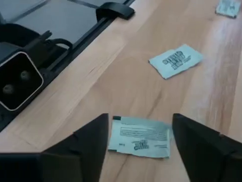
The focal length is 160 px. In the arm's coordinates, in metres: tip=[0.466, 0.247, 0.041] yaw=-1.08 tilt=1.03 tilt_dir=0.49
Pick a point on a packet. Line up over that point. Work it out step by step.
Packet: at (140, 136)
Going straight down, the gripper lands at: (137, 141)
Gap right in the picture ≈ 0.002 m
Gap up in the picture ≈ 0.004 m
Picture right, in the arm's axes = (cos(yaw), sin(yaw)) = (cos(-1.08), sin(-1.08)) = (0.471, -0.882)
Picture up, in the arm's axes = (-sin(yaw), cos(yaw)) = (0.882, 0.471)
Move = gap right × picture right + gap up × picture up = 0.002 × (0.471, -0.882) + 0.004 × (0.882, 0.471) = (0.004, 0.000) m
Goal = tip + move = (0.466, 0.247) + (0.004, 0.000) = (0.470, 0.247) m
Length of the move = √(0.004² + 0.000²) = 0.004 m
Already lined up (within 0.02 m)? 0.004 < 0.02, so yes
